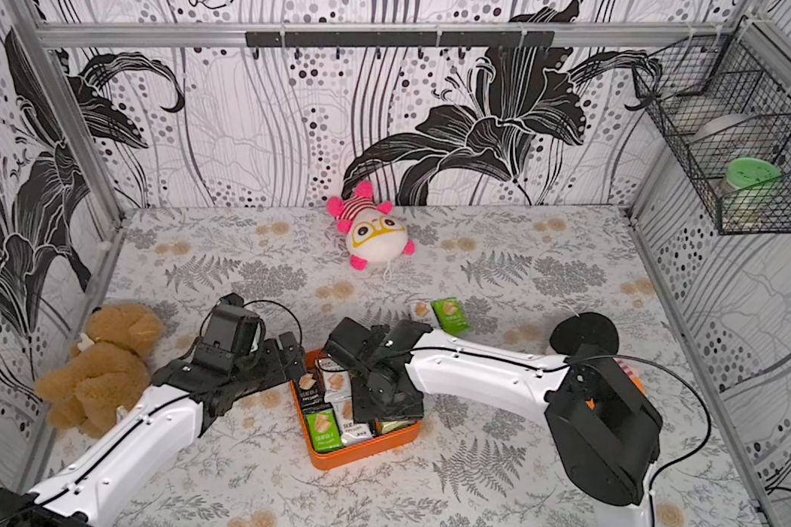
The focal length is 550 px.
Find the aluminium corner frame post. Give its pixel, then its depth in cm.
(55, 86), 99.5 cm
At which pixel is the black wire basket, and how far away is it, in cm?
(762, 148), 82.5 cm
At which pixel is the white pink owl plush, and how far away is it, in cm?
(372, 234), 109.8 cm
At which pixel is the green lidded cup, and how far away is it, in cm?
(748, 186), 73.4 cm
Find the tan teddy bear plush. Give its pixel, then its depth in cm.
(119, 335), 93.0 cm
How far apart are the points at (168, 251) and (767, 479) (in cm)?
116.0
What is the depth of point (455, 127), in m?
1.115
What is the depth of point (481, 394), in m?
0.585
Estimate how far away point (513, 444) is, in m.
0.901
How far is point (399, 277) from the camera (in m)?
1.119
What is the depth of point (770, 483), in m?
0.884
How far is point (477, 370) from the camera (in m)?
0.576
